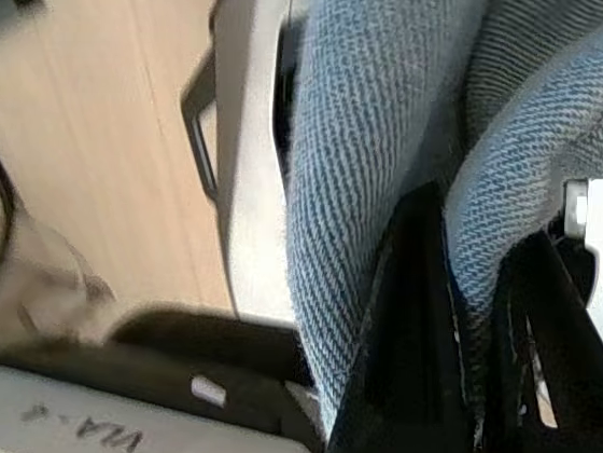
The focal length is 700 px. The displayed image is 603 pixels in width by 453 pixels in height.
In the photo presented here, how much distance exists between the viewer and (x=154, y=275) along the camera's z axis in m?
1.54

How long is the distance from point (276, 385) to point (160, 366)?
0.198ft

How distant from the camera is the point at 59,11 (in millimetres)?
1246

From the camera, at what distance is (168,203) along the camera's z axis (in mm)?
1398

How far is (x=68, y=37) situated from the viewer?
1268mm

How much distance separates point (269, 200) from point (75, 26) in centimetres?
61.3

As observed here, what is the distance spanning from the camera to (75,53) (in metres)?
1.28

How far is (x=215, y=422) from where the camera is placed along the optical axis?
1.041 ft

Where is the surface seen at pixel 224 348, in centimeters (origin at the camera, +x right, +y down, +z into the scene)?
(-4.1, 6.6, 38.7)

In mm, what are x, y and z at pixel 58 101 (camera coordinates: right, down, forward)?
(-453, -236, 1376)

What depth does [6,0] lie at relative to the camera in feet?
4.14

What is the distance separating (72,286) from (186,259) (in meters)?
0.38

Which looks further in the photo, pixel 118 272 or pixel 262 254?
pixel 118 272

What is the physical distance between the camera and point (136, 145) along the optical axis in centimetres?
134.3

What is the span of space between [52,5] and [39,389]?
104.8 cm

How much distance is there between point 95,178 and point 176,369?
1.18 metres

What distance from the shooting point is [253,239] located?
0.91 metres

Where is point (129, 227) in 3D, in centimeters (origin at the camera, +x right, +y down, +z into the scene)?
(-34.8, 0.0, 148.7)
